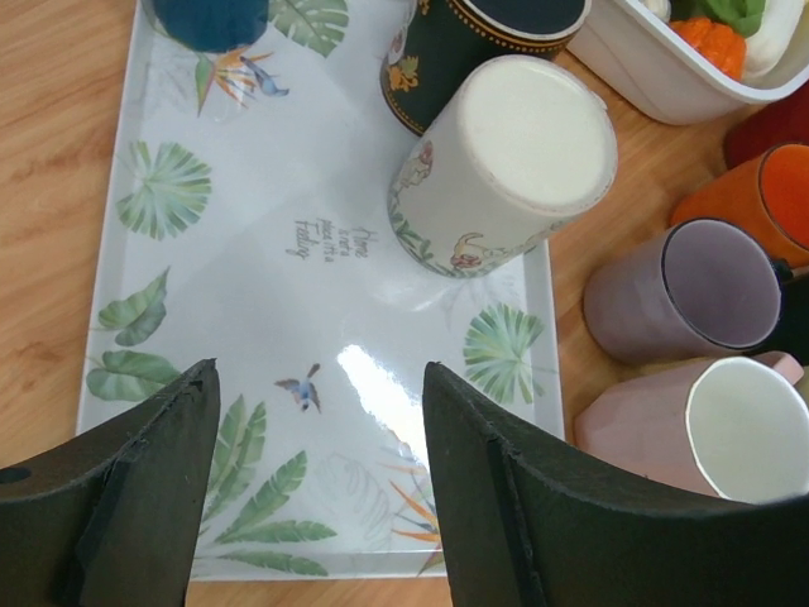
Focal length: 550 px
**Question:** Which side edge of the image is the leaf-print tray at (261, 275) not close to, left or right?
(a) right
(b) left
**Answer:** a

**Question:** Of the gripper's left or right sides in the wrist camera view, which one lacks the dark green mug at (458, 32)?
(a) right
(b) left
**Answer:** b

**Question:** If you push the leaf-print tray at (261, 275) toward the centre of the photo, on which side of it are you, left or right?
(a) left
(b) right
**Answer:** a

